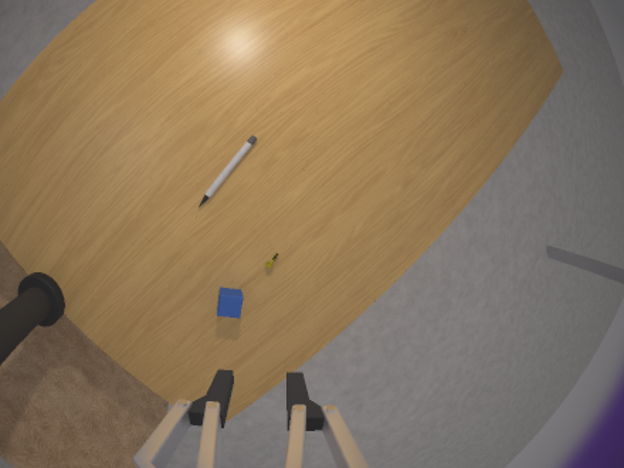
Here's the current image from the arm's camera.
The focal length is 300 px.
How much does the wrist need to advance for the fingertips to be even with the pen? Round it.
27 centimetres.

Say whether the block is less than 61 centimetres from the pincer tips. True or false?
True.

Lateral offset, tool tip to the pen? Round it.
6 centimetres to the left.

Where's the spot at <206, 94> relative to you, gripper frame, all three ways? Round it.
9 centimetres to the left, 23 centimetres up, 27 centimetres forward.

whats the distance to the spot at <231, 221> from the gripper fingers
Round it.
29 centimetres.

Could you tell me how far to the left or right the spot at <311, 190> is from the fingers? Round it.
6 centimetres to the right.

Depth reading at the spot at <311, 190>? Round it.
44 centimetres.

